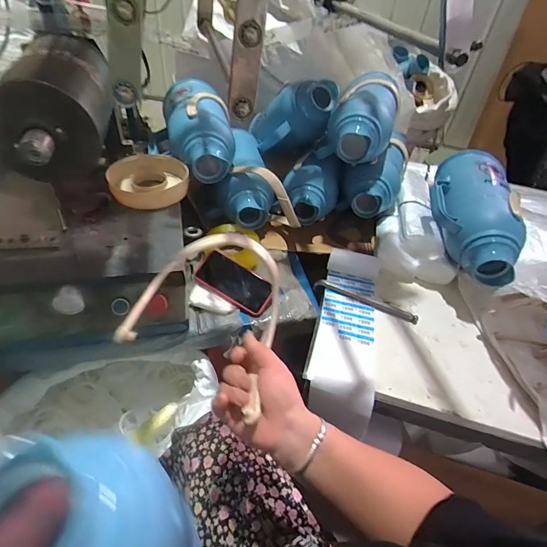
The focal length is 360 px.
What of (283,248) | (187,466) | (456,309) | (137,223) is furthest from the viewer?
(283,248)

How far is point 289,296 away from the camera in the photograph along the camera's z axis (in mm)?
760

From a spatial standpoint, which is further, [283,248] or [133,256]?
[283,248]

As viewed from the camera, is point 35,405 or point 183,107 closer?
point 35,405

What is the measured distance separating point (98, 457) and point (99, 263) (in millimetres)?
399

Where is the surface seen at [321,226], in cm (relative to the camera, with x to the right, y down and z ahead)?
(12.9, -12.6, 95.7)

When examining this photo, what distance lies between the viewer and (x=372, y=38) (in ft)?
4.515

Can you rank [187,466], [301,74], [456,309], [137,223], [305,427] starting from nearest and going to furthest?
[305,427]
[187,466]
[137,223]
[456,309]
[301,74]

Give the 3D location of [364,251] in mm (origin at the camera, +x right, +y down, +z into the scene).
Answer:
(226, -56, 884)

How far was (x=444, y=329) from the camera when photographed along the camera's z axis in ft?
2.354

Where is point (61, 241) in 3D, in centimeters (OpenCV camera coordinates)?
(-35.5, -5.3, 59.4)

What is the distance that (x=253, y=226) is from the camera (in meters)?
0.858

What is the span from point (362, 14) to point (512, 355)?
639 millimetres

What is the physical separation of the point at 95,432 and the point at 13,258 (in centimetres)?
38.0

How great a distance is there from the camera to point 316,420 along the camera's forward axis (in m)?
0.383

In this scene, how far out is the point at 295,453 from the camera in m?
0.362

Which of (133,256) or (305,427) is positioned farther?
(133,256)

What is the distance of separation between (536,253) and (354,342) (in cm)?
51.1

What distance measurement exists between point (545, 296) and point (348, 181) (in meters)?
0.492

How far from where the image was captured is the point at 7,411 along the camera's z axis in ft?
2.026

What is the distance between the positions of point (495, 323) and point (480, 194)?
0.920ft

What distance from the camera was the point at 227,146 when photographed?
0.796m

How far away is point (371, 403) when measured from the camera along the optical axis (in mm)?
610
